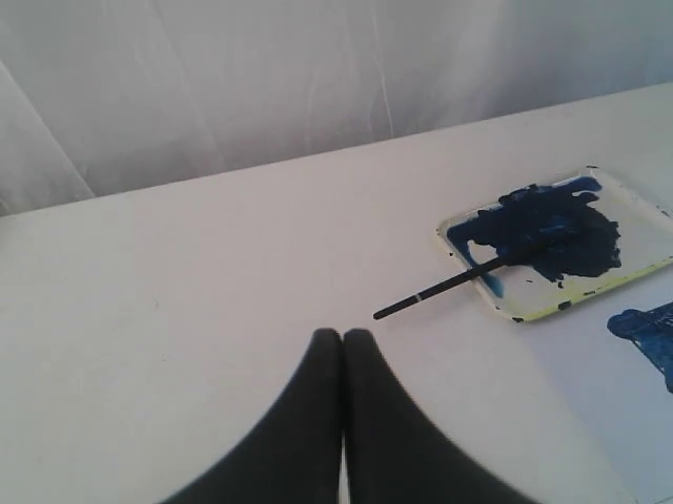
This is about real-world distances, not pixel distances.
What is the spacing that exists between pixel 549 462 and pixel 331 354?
17.37 inches

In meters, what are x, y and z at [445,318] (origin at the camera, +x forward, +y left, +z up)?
(0.592, -0.126, -0.103)

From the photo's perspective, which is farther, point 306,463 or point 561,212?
point 561,212

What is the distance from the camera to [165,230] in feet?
2.675

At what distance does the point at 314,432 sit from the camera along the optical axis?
76 mm

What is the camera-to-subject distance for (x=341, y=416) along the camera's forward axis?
0.095 meters

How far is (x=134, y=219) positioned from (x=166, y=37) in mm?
295

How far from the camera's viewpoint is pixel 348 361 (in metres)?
0.098

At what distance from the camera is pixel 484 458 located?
47.0cm

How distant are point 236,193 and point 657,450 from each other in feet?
2.139

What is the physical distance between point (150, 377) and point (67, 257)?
0.314 m

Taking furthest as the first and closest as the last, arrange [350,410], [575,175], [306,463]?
[575,175] > [350,410] > [306,463]

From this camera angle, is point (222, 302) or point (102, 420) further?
point (222, 302)

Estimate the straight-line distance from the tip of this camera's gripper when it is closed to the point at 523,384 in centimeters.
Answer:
45.5

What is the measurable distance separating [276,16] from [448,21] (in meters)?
0.278

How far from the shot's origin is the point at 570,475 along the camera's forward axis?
1.463ft

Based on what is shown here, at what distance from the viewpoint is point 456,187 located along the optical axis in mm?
765

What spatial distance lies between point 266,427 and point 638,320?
1.879ft

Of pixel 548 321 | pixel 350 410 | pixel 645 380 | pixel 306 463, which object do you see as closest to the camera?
pixel 306 463

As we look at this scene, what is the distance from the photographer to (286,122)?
37.03 inches

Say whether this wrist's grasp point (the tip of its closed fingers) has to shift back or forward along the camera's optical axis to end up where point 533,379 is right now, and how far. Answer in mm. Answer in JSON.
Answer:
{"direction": "forward", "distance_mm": 400}

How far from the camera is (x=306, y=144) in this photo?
0.979 meters

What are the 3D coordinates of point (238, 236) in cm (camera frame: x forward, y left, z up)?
(76.8, 14.4, -1.2)

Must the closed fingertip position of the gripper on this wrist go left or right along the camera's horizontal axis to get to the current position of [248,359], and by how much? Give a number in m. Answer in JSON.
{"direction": "left", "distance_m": 0.101}

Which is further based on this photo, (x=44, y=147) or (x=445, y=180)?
(x=44, y=147)

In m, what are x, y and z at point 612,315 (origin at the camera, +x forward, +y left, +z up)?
(0.556, -0.295, -0.093)

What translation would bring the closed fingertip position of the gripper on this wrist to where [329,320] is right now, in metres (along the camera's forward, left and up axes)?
(0.497, 0.008, -0.079)
